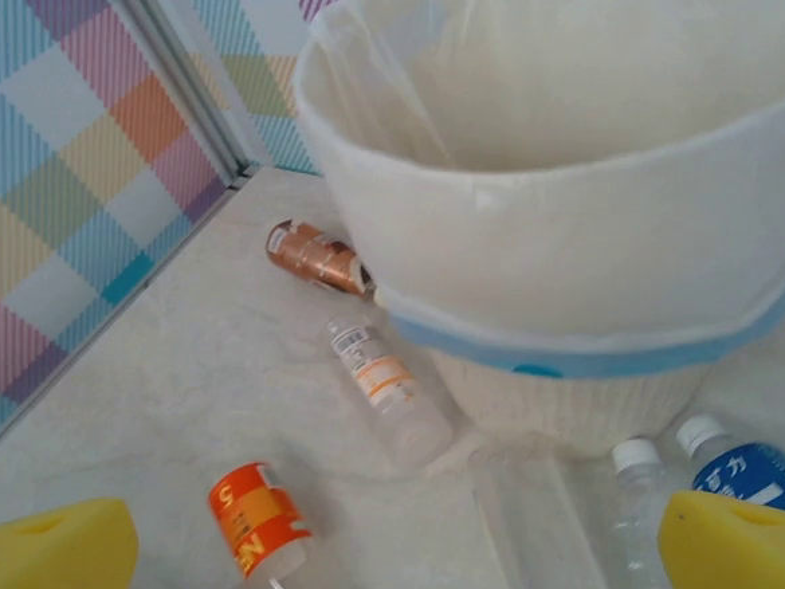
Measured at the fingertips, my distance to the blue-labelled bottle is 12.7 inches.
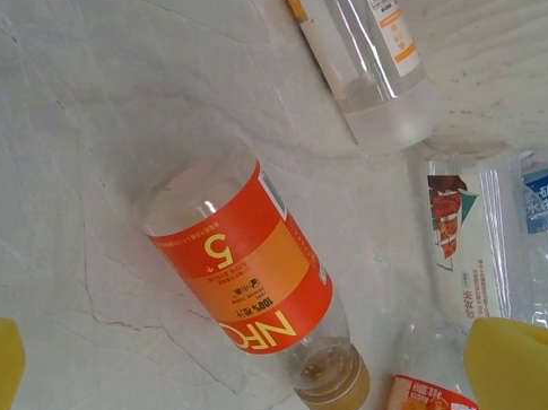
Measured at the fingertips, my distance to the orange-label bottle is 3.4 inches.
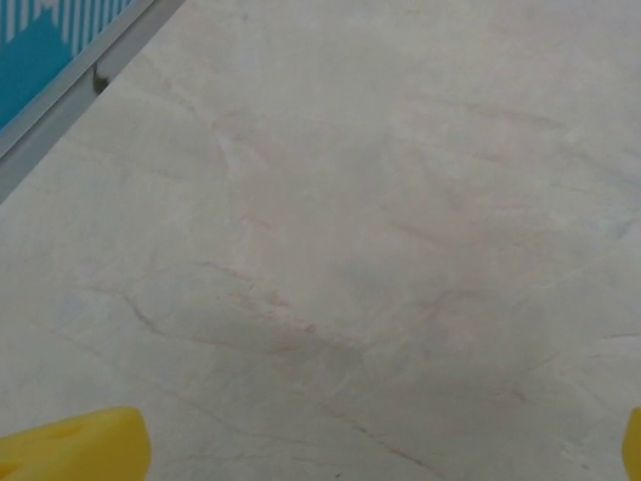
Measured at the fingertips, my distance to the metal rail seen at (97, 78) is 10.4 inches.
